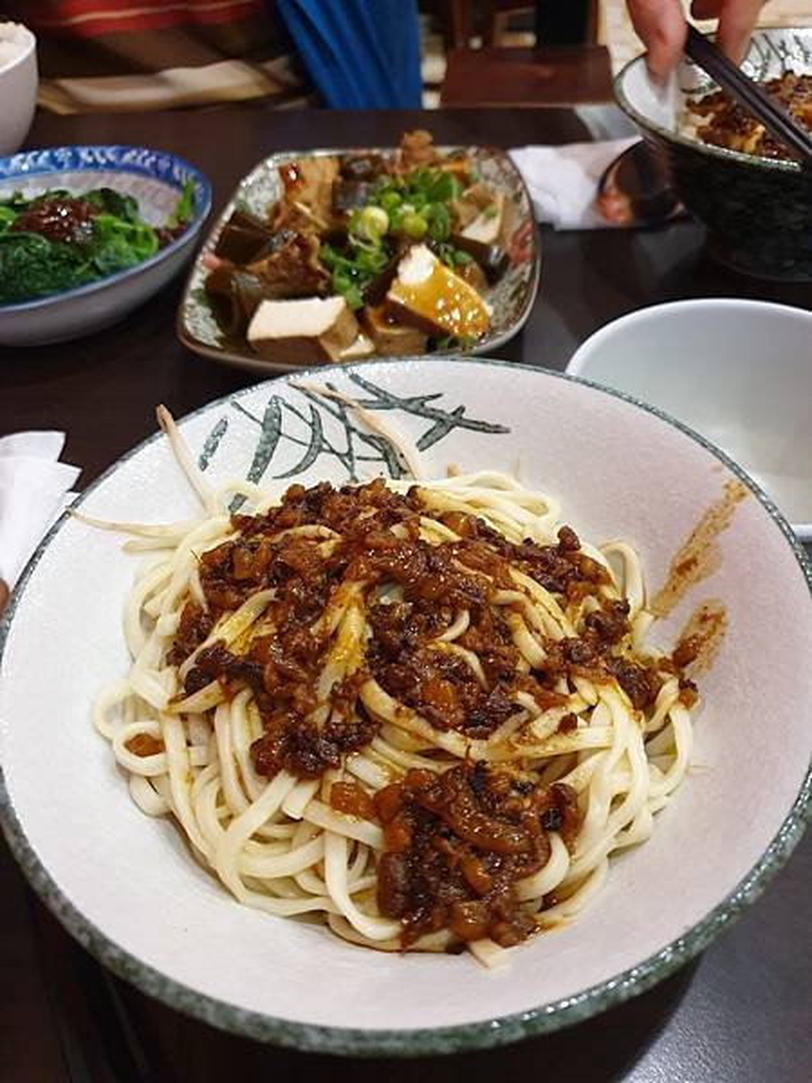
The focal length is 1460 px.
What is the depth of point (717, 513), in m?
0.432
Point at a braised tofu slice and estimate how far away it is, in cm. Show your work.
Position in the image: (304, 331)
Edges: (248, 333), (358, 327)
Span in the image = √((358 - 248)² + (333 - 327)²) = 110 px
Physical span ≈ 4.2 cm
Distance from the camera = focal length · physical span / span in the image = 1460 · 4.2 / 110 = 55.7 cm
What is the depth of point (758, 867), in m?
0.365
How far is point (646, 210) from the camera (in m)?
0.635
